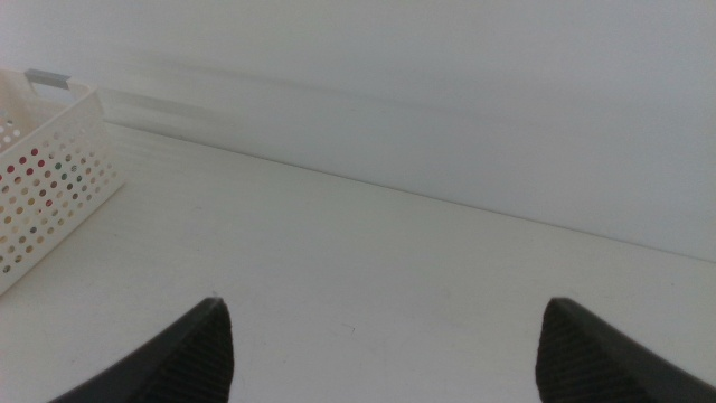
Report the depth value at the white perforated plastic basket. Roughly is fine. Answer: 23 inches.
